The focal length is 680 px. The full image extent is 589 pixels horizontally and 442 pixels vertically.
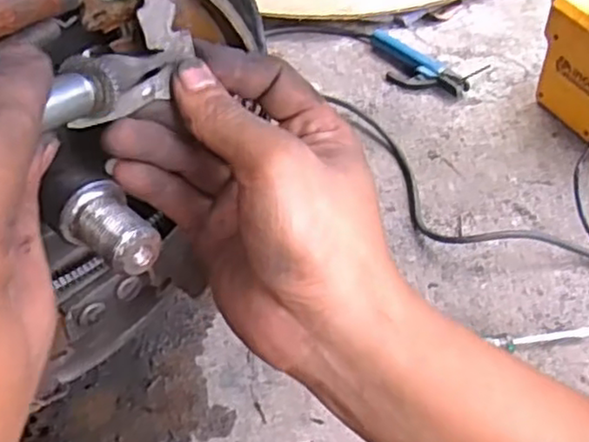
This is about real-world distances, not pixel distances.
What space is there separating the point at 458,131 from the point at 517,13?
13.44 inches

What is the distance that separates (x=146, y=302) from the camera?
1.209 feet

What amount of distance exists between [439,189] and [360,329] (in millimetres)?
721

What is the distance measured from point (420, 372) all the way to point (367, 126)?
2.660 ft

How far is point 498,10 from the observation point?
3.982ft

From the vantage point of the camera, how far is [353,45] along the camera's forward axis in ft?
3.839

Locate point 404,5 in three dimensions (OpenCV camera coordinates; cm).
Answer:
(19.3, -37.9, 117.6)

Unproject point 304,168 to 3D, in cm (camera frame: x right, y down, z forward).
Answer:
(0.4, -1.9, 24.0)

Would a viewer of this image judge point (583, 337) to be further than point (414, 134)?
No

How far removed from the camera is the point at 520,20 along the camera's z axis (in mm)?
1189

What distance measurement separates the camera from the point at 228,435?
730mm

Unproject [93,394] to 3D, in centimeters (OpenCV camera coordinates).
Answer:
(-21.5, 18.6, 75.9)

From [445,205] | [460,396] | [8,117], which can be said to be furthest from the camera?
[445,205]

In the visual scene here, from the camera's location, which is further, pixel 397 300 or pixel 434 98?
pixel 434 98

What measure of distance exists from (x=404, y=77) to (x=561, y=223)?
1.151 ft

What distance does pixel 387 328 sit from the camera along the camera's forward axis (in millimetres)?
244

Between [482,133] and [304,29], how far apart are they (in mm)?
380

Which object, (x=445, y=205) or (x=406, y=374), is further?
(x=445, y=205)

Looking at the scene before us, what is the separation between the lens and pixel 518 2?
1.231 m

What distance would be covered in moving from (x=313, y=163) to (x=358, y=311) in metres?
0.055

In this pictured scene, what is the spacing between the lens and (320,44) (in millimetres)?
1176

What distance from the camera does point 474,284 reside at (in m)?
0.837

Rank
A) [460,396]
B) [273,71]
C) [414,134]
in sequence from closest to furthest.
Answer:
1. [460,396]
2. [273,71]
3. [414,134]
